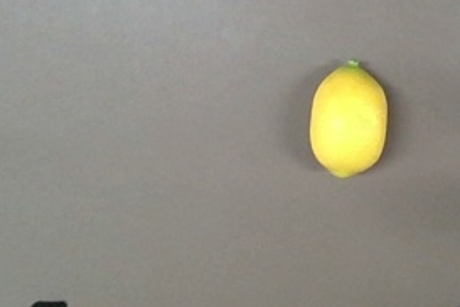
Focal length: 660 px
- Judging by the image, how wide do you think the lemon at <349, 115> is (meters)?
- 0.059 m
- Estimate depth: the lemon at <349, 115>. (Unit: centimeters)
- 50.1 cm
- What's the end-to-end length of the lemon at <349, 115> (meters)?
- 0.091 m
